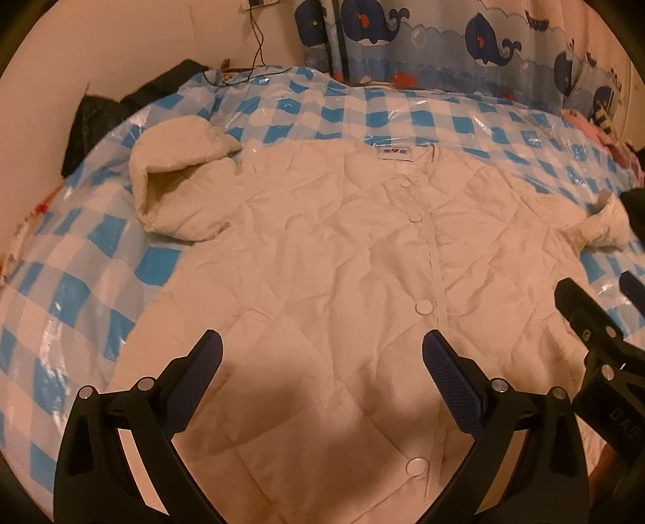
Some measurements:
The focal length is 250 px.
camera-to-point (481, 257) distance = 23.9 cm
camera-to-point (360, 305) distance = 21.5 cm
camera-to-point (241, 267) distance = 25.2 cm
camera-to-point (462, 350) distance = 17.6 cm
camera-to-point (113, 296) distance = 21.1 cm
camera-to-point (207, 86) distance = 43.7 cm
